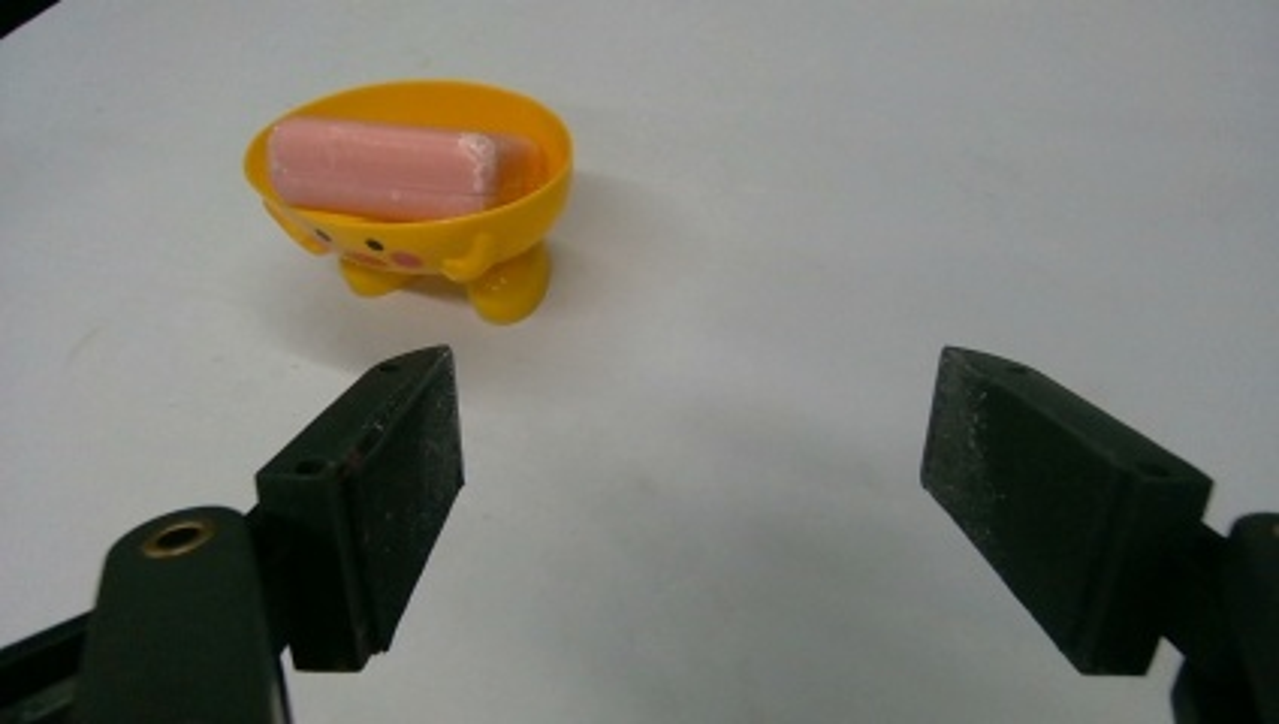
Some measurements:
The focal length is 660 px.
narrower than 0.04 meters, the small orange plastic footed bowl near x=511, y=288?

no

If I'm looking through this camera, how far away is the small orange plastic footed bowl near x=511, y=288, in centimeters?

It's 23.6 centimeters away.

